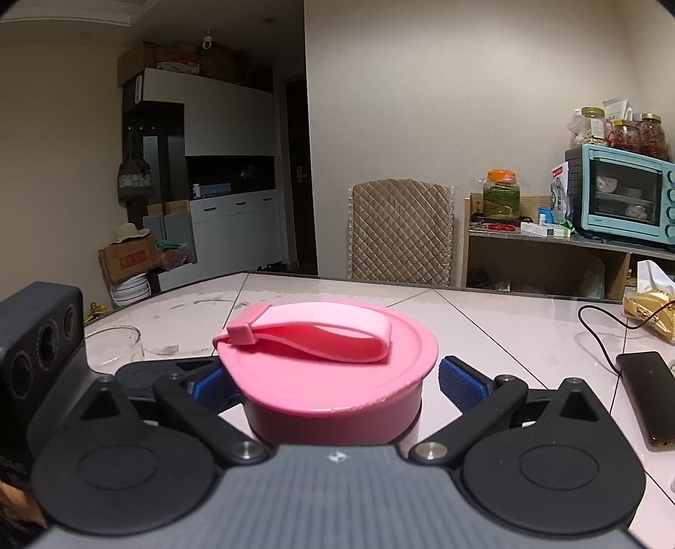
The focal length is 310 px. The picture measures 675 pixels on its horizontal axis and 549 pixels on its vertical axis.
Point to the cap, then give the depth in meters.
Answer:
(337, 384), 0.105 meters

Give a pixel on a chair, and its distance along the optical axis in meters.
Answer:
(400, 232), 1.204 meters

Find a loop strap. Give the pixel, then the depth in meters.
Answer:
(320, 334), 0.123 meters

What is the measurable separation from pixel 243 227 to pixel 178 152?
3.071 feet

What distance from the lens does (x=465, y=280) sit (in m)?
0.939

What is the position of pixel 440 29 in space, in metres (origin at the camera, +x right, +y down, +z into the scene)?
(0.438, -1.105, 0.968)

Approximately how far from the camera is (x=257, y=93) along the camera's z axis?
259.3 centimetres

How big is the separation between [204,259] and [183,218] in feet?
1.227

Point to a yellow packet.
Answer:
(649,308)

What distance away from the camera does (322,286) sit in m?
0.631

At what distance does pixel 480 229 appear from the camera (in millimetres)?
894

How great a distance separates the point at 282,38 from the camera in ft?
6.847

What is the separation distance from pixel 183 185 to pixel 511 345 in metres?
2.455

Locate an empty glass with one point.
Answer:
[112, 344]

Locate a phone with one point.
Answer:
[649,397]

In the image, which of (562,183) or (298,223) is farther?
(298,223)

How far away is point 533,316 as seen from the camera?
17.04 inches

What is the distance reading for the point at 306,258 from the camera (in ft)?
11.251

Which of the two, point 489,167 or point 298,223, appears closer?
point 489,167

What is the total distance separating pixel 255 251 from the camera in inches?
116.19

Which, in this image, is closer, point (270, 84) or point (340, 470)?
point (340, 470)

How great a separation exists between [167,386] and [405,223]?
118.1cm

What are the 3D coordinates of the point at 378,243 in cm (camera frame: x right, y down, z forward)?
(15.7, -16.9, 124.4)
